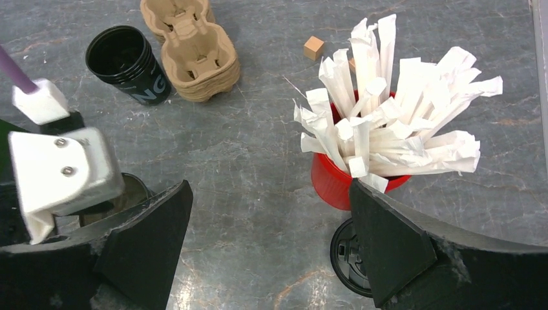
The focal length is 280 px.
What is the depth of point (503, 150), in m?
0.41
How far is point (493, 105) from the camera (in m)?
0.43
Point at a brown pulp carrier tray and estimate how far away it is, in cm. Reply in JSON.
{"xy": [198, 56], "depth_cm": 45.4}
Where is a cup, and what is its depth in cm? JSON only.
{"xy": [120, 61], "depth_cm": 44.5}
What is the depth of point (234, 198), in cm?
41.7
